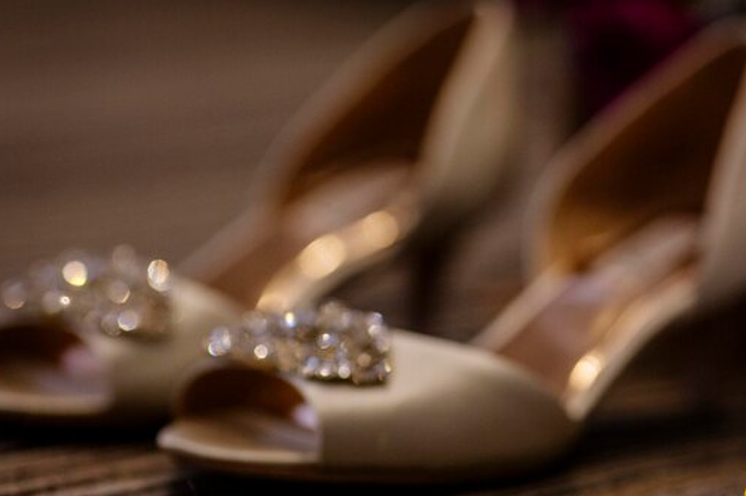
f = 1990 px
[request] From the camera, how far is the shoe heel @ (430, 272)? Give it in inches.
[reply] 27.4 in
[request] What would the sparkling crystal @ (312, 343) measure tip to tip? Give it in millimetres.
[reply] 48 mm
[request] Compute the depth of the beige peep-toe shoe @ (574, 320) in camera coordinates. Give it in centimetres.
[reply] 62.0 cm
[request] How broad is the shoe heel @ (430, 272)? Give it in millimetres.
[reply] 12 mm
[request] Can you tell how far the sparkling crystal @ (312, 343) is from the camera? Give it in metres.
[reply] 0.549 m
